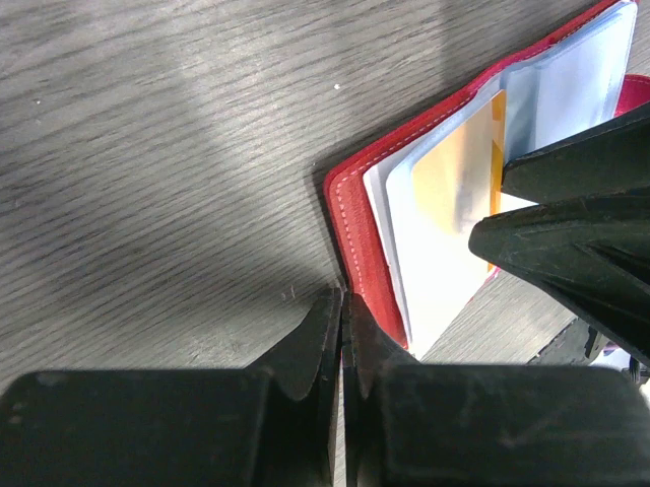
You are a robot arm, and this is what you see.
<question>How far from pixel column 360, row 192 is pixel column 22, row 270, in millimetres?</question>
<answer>Best guess: 83 millimetres.</answer>
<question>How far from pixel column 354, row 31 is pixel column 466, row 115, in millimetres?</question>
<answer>Best guess: 48 millimetres.</answer>
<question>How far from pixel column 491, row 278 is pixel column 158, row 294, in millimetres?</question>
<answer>Best guess: 161 millimetres.</answer>
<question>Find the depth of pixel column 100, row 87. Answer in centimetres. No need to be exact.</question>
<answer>Maybe 8 centimetres.</answer>
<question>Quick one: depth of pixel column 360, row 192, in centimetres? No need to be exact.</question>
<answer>The depth is 13 centimetres.</answer>
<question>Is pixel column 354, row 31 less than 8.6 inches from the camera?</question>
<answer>yes</answer>
